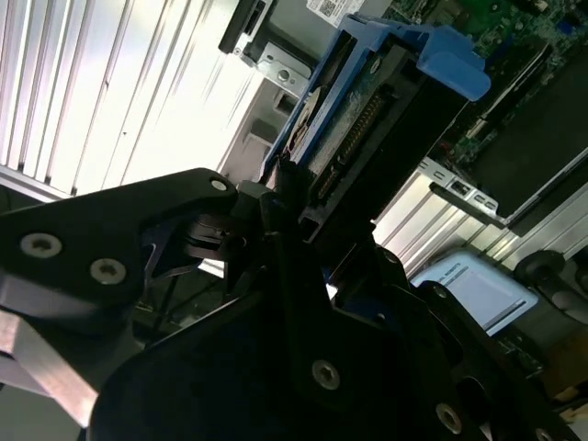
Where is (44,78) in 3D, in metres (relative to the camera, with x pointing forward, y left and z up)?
(0.475, 0.327, 0.185)

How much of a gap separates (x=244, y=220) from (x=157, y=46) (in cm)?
43.1

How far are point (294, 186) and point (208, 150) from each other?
41.5 cm

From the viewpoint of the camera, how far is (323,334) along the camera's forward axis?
0.073 meters

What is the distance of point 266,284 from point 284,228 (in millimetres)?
22

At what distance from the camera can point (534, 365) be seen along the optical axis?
196.3 cm

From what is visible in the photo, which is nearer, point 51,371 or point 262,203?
point 51,371

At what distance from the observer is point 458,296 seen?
64.5cm

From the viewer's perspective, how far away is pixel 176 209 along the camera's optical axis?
3.60 inches

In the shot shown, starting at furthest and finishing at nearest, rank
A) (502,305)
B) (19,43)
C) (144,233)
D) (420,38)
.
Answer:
(502,305) → (19,43) → (420,38) → (144,233)

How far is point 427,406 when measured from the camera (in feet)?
0.226

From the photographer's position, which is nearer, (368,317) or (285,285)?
(285,285)

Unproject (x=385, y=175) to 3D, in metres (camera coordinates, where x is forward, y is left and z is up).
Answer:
(0.114, -0.029, 0.014)

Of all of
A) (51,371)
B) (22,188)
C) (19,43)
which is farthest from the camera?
(22,188)

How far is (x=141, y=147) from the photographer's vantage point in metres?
0.527

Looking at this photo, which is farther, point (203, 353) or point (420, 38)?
point (420, 38)

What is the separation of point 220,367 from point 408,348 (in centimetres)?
4.2

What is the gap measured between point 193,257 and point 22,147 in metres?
0.572

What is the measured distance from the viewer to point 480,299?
25.55 inches

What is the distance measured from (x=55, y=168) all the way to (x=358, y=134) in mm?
579

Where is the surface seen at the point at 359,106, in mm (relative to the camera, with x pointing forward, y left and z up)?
(117, -22, 36)

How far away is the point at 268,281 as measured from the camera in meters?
0.086

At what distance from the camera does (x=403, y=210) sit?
581mm
